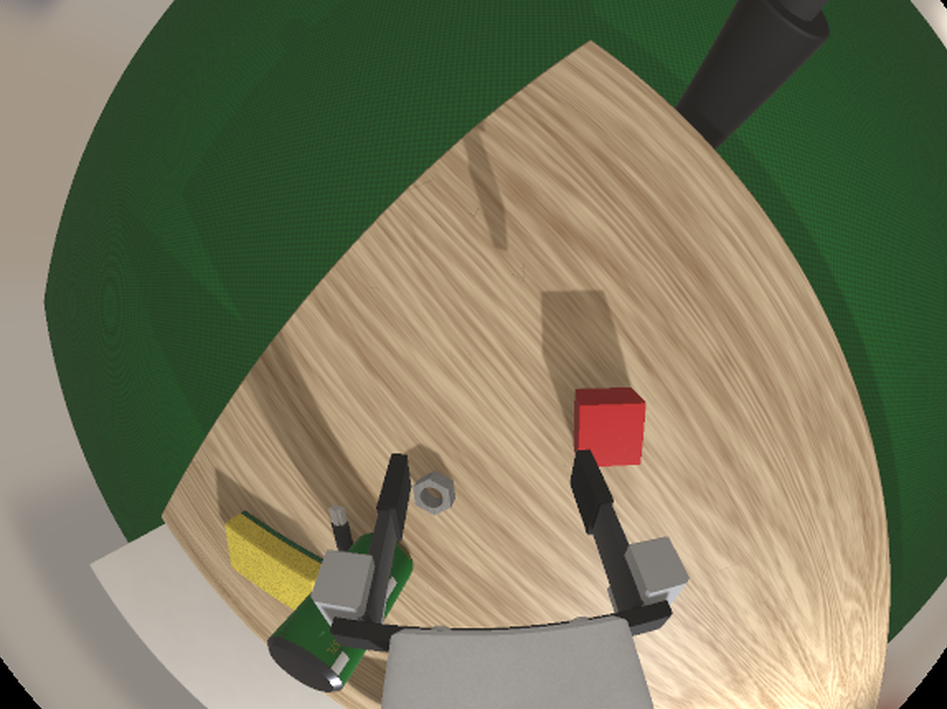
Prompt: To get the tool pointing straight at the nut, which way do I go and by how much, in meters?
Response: 0.04 to the left; 0.08 down

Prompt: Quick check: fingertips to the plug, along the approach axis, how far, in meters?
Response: 0.06

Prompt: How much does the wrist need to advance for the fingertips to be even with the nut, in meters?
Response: 0.06

